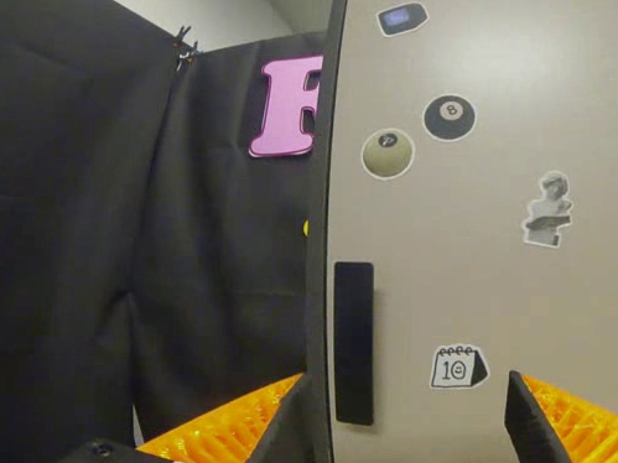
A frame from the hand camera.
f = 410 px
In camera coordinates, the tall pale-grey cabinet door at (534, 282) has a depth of 9.8 in.
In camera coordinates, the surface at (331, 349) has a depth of 11.6 in.
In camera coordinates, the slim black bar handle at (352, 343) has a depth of 11.1 in.
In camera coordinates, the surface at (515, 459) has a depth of 9.2 in.
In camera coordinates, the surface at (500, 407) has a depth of 9.7 in.
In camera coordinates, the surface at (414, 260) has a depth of 11.5 in.
